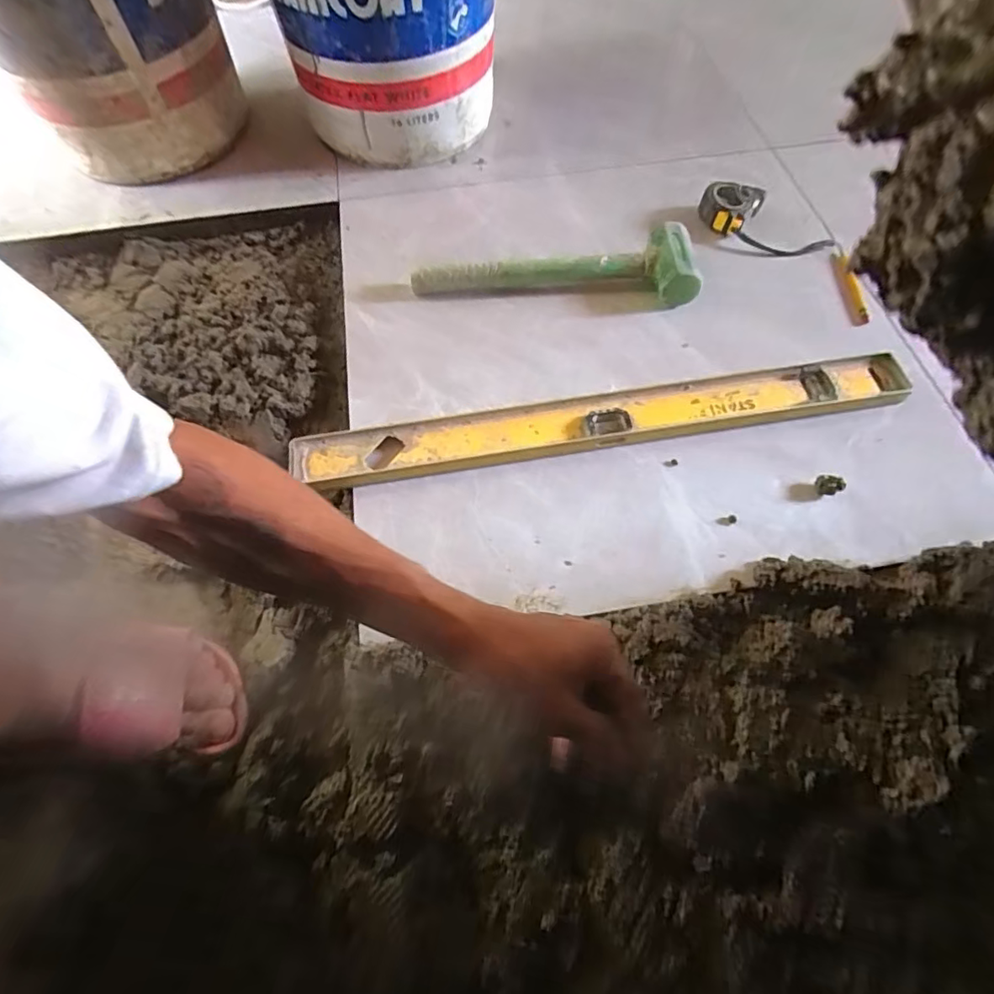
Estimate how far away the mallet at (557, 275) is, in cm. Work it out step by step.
Endpoints: (416, 296), (691, 242)
True size ~ 32.0 cm
Size in the image = sqrt((691 - 416)**2 + (296 - 242)**2) = 280 px
Focal length ~ 540 px
Distance from the camera = focal length * true size / size in the image = 540 * 32.0 / 280 = 61.7 cm
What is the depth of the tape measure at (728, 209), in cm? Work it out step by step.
Endpoints: (698, 205), (763, 204)
True size ~ 8.0 cm
Size in the image = sqrt((763 - 698)**2 + (205 - 204)**2) = 65 px
Distance from the camera = focal length * true size / size in the image = 540 * 8.0 / 65 = 66.5 cm
